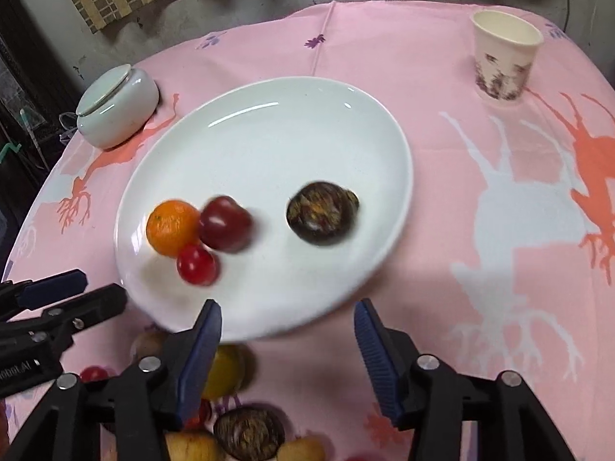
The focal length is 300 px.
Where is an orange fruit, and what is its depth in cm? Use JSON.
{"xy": [173, 223], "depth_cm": 20.9}
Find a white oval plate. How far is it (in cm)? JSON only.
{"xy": [270, 137], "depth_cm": 27.5}
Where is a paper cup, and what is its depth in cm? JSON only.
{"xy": [507, 41], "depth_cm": 15.7}
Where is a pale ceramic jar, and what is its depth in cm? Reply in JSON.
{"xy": [122, 98], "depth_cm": 33.0}
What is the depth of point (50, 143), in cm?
110.7
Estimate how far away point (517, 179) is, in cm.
18.4
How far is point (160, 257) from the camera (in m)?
0.240
